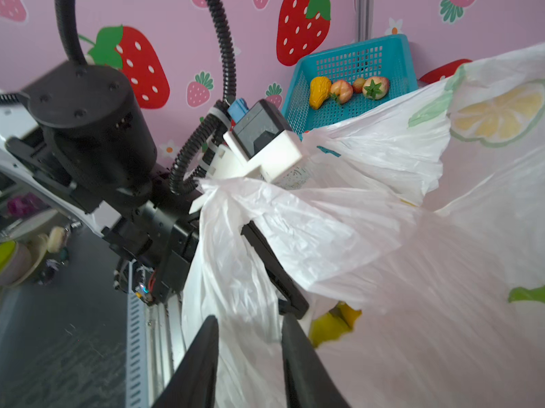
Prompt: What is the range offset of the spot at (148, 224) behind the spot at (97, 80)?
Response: 2.0 in.

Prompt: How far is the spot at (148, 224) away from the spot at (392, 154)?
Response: 7.8 in.

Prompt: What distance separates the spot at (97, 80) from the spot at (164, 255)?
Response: 4.5 in.

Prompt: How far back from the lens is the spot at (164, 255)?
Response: 6.0 in.

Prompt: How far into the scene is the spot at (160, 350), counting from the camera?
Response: 15.3 in.

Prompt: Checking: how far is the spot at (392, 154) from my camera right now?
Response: 7.0 in.

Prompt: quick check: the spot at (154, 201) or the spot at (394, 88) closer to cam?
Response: The spot at (154, 201).

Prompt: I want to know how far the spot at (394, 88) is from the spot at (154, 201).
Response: 23.7 in.

